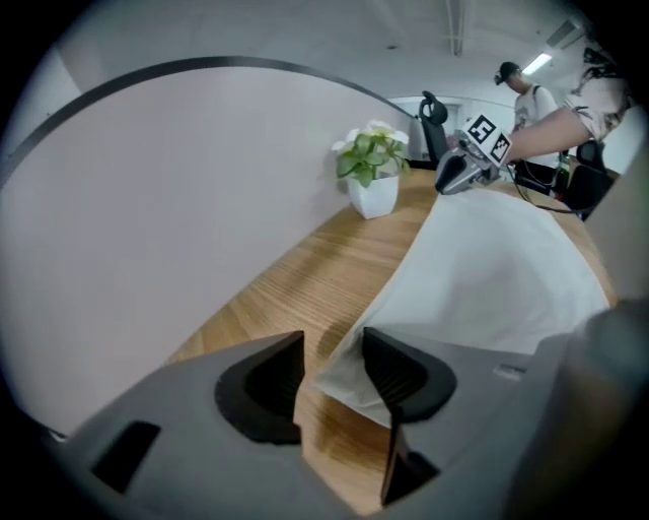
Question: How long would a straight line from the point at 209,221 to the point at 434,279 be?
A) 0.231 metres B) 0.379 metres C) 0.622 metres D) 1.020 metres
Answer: A)

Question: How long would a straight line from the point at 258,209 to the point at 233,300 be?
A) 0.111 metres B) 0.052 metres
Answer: A)

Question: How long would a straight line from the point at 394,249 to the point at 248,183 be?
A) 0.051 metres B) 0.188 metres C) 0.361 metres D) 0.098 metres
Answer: B)

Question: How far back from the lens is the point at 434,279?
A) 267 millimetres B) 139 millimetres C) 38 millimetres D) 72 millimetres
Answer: B)

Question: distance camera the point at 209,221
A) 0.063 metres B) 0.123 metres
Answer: B)

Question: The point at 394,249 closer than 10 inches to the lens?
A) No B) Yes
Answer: B)

